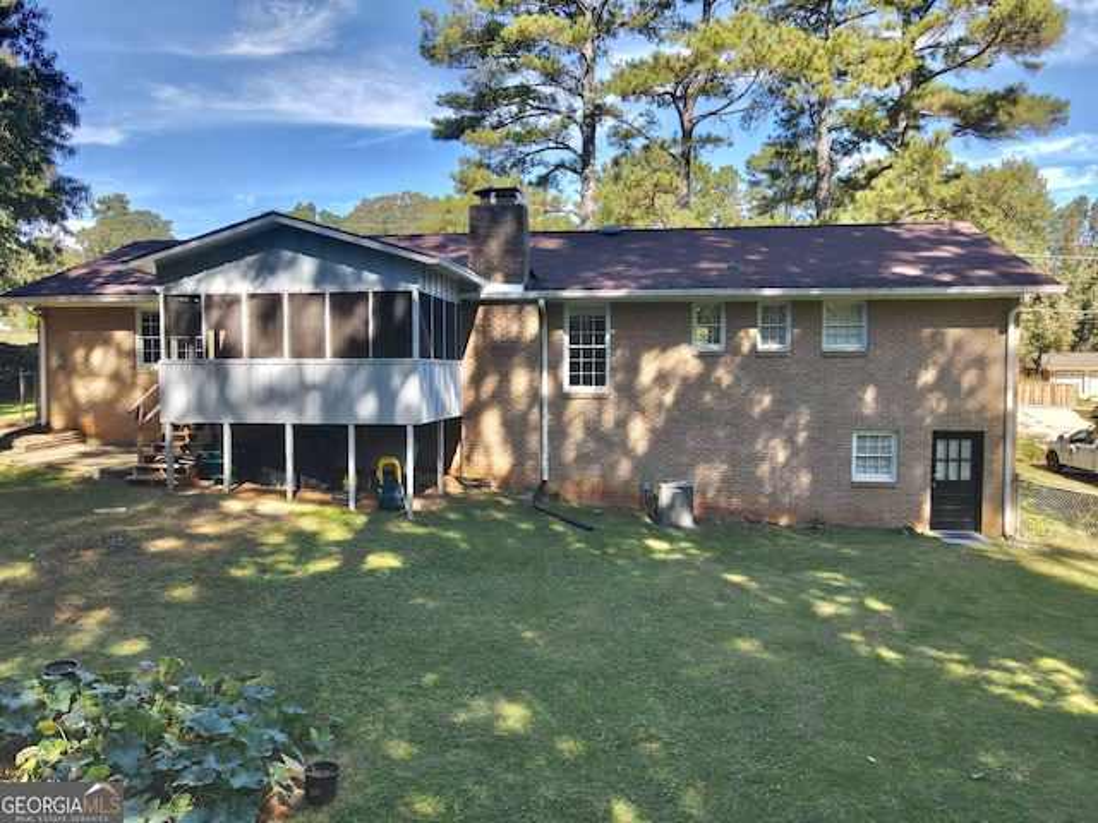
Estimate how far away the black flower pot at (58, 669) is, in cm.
542.2
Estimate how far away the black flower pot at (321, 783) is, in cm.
464.5
